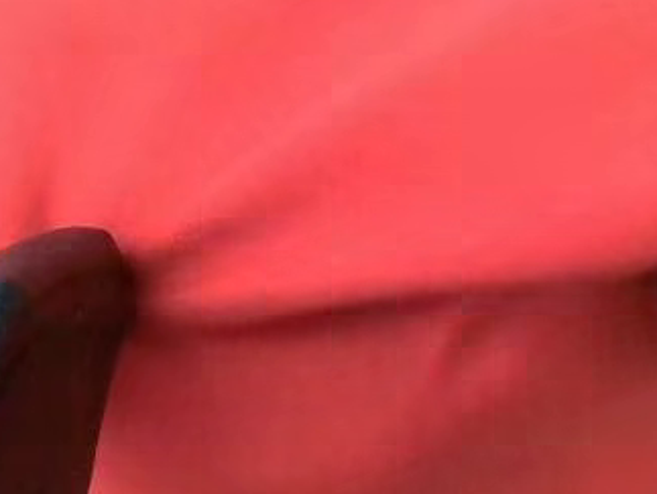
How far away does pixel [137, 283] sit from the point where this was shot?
approximately 9.5cm
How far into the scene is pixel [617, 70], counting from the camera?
approximately 7.2cm
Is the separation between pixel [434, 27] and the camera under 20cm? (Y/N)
Y
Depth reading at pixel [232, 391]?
approximately 9.9cm
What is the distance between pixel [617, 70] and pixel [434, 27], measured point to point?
approximately 1.8cm
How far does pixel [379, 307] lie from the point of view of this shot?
approximately 8.9cm
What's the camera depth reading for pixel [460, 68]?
approximately 7.8cm
